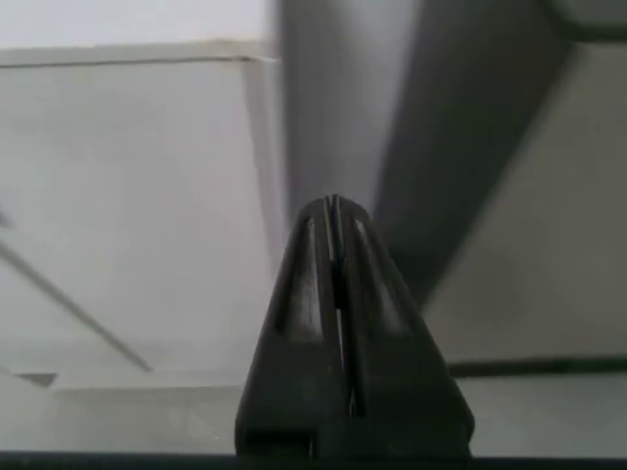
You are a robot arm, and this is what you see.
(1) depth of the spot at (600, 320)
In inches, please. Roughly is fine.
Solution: Approx. 28in.
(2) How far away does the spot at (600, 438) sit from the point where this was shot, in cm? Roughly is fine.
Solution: Approx. 95cm.
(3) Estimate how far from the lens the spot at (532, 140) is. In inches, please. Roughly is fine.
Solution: Approx. 14in.
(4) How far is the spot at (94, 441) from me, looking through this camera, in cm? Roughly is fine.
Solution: Approx. 89cm.
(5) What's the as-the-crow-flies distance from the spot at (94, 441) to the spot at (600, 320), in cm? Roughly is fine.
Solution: Approx. 100cm.
